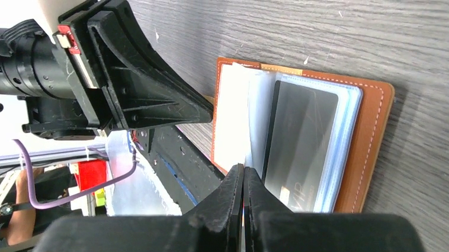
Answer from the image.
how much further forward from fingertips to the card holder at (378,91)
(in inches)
0.6 in.

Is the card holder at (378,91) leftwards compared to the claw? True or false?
False.

